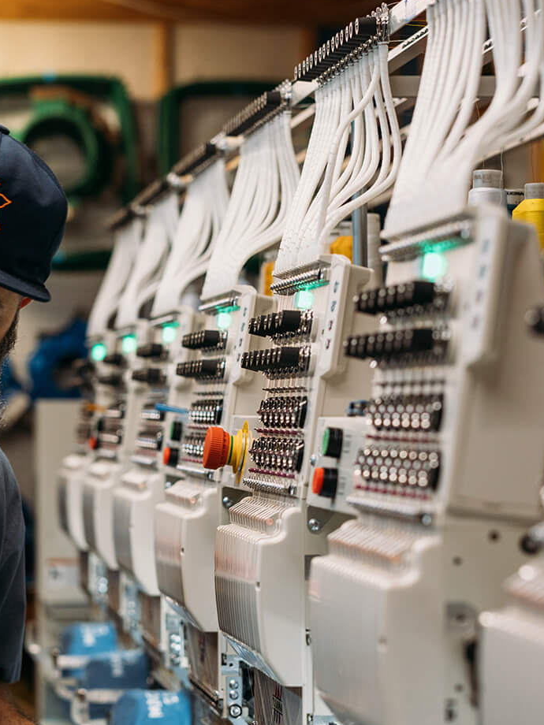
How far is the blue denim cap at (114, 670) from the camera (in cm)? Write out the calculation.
Opposite edges: (79, 675), (148, 675)
Actual size ≈ 20.3 cm
Apparent size = 148 − 79 = 69 px
Focal length ≈ 1480 px
Depth = focal length × actual size ÷ apparent size = 1480 × 20.3 ÷ 69 = 435.4 cm
